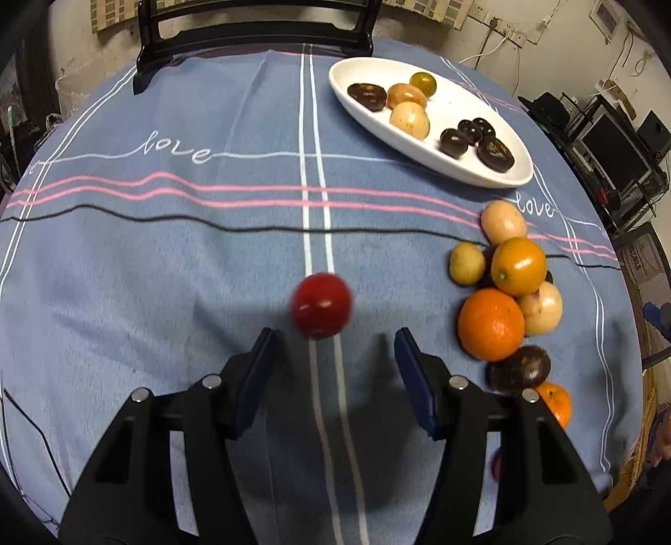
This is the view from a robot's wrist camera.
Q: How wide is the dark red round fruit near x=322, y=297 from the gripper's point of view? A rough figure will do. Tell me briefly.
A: 0.03 meters or so.
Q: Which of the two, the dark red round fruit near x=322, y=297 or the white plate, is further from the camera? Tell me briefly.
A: The farther one is the white plate.
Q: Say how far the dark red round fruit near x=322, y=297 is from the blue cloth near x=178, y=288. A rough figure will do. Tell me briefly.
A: I'd say 0.08 meters.
